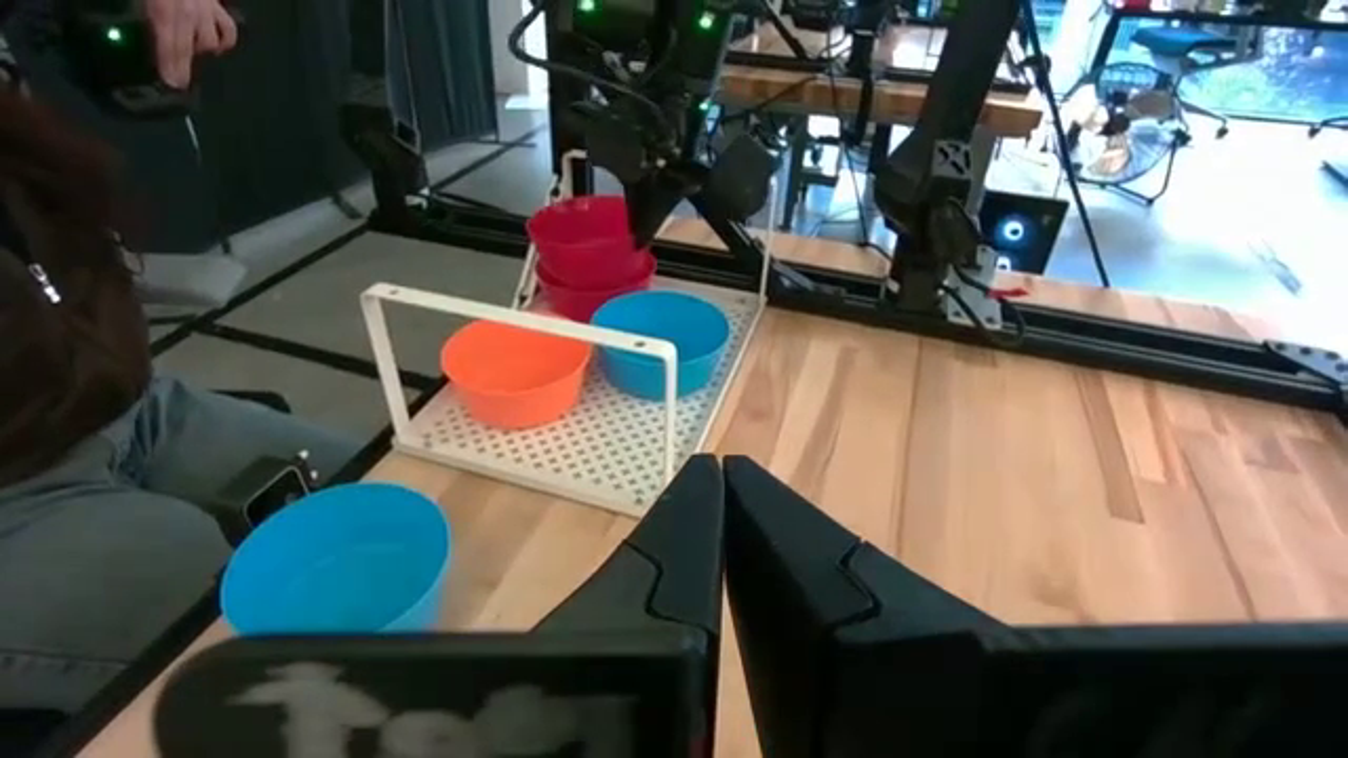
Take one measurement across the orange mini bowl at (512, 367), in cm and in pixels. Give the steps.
Actual span ~ 11.0 cm
Edge pixels: (441, 363), (581, 393)
Apparent span = sqrt((581 - 441)**2 + (393 - 363)**2) = 143 px
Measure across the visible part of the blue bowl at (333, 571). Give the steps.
Actual span ~ 11.6 cm
Edge pixels: (229, 561), (448, 557)
Apparent span = sqrt((448 - 229)**2 + (561 - 557)**2) = 219 px
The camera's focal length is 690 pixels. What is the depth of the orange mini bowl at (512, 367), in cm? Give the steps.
Depth = focal length * actual span / apparent span = 690 * 11.0 / 143 = 53.1 cm
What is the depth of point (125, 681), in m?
0.36
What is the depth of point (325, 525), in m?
0.42
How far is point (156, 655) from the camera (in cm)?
37.6
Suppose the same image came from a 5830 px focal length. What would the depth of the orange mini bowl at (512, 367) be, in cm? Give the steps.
Depth = focal length * actual span / apparent span = 5830 * 11.0 / 143 = 448.5 cm
